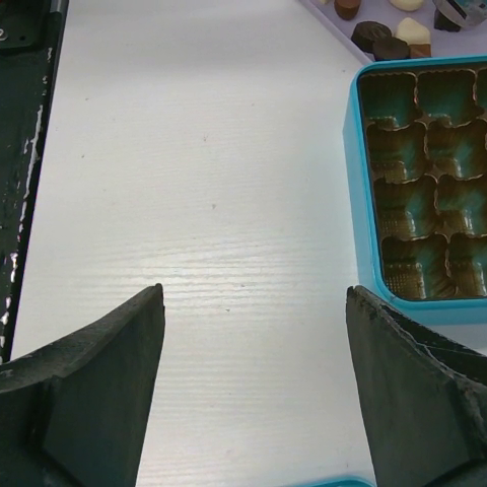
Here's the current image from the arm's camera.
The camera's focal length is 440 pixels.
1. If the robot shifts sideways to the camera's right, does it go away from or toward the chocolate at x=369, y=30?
toward
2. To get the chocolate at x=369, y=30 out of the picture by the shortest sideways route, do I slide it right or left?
right
